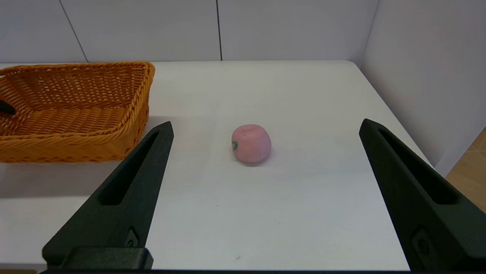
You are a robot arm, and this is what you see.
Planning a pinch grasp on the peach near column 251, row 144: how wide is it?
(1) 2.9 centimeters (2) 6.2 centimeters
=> (2) 6.2 centimeters
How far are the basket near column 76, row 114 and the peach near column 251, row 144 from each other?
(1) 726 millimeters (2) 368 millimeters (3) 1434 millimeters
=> (2) 368 millimeters
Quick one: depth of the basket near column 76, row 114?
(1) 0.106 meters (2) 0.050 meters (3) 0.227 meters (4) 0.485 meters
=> (4) 0.485 meters
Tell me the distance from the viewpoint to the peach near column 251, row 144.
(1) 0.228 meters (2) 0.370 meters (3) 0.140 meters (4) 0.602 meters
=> (2) 0.370 meters
